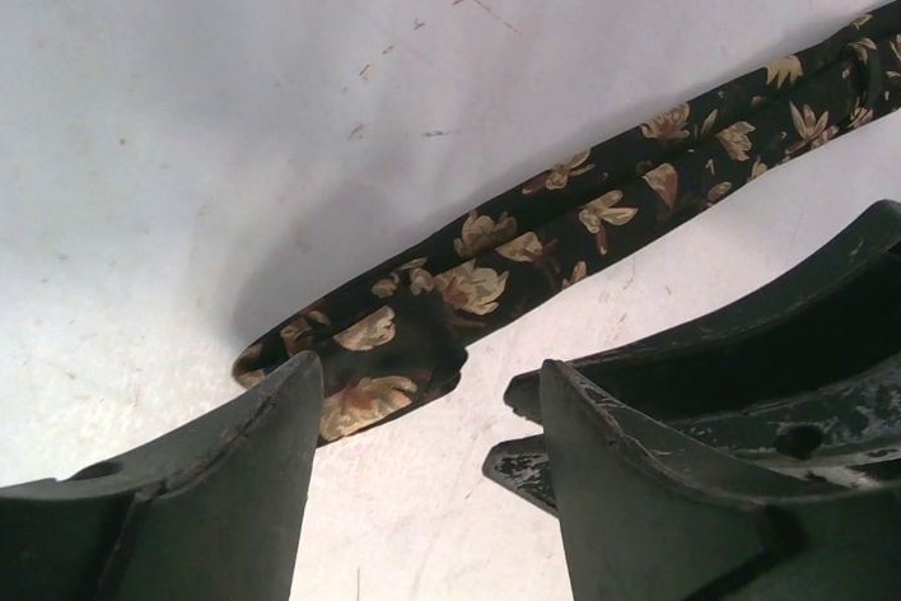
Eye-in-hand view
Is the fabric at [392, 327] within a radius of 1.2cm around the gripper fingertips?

no

